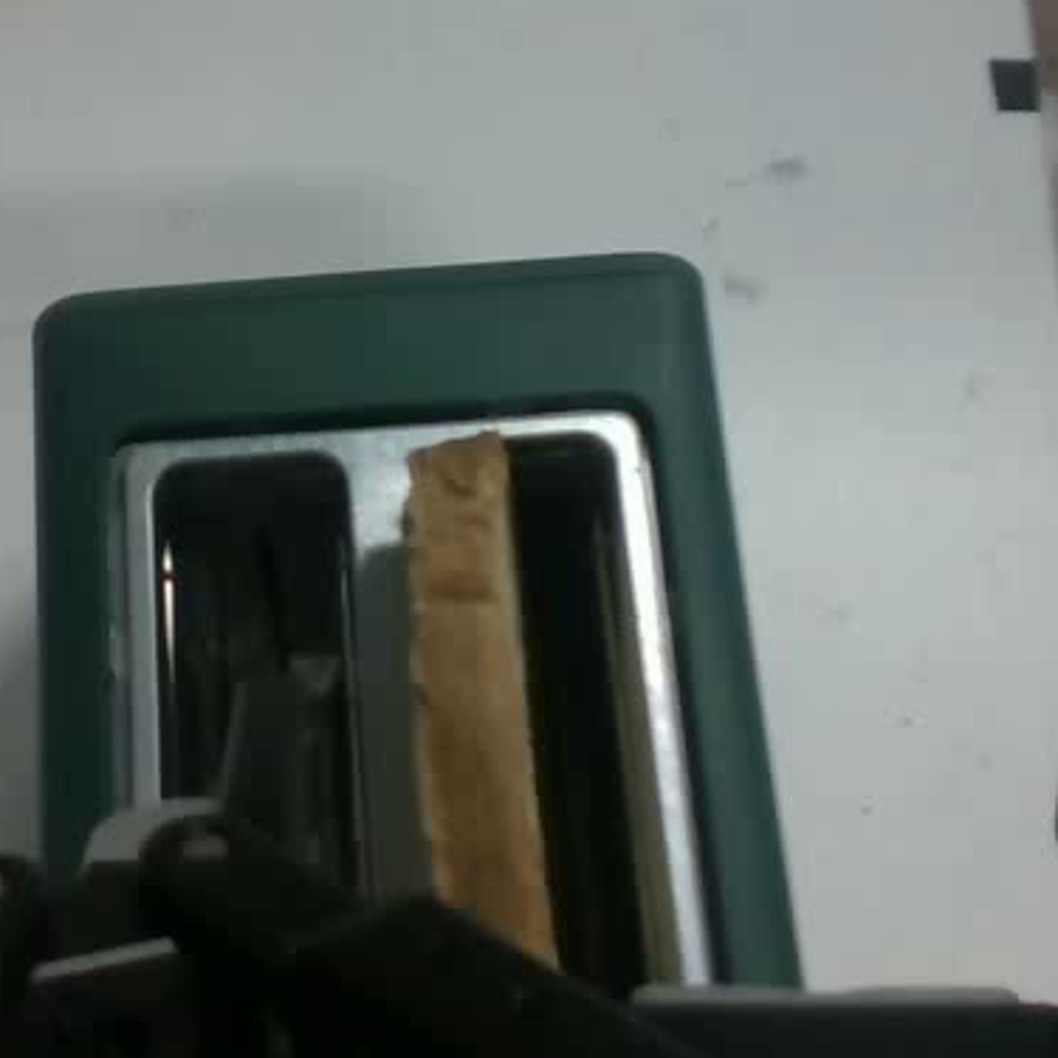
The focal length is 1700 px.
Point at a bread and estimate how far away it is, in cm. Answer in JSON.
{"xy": [472, 698], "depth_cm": 24.0}
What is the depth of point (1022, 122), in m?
0.527
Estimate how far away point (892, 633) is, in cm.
46.9
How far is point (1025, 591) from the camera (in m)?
0.473
